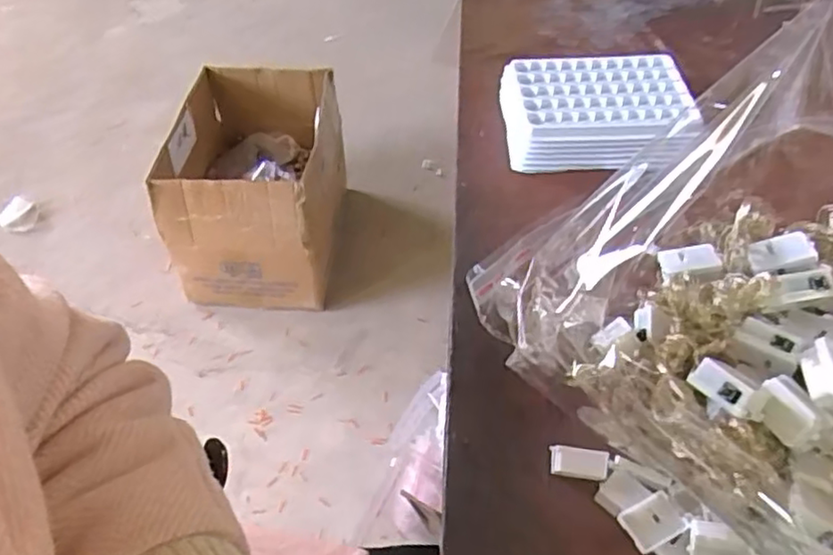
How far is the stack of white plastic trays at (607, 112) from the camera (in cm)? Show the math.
Endpoints: (500, 111), (693, 105)
True span: about 14.3 cm
Span in pixels = sqrt((693 - 500)^2 + (111 - 105)^2) = 193 px
Focal length: about 670 px
Distance = focal length * true span / span in pixels = 670 * 14.3 / 193 = 49.6 cm
